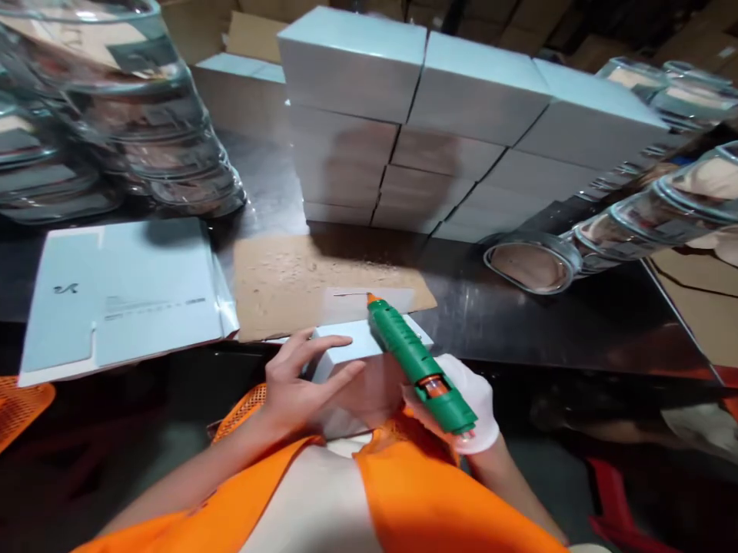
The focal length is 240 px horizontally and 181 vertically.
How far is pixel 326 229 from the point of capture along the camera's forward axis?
1.696 feet

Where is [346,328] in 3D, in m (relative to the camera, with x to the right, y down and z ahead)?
(-0.025, 0.081, 0.286)

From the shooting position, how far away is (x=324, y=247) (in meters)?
0.489

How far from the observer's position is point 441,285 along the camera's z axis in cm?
47.8

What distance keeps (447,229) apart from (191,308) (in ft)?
1.592

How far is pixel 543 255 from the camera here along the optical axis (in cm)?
44.6

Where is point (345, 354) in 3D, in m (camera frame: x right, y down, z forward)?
(-0.024, 0.106, 0.251)

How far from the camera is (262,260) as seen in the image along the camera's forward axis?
0.456m

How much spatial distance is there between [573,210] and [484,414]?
952mm

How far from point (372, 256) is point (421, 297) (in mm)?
144

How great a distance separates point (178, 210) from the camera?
49.0 centimetres

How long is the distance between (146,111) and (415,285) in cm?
47.4

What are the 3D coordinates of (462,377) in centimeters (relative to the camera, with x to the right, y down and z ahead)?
(9.6, 13.7, 24.7)

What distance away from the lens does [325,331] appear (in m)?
0.281

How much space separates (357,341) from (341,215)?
348 mm

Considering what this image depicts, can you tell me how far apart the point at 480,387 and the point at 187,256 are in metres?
0.483

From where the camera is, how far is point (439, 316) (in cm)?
44.3

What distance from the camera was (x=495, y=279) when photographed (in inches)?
20.36
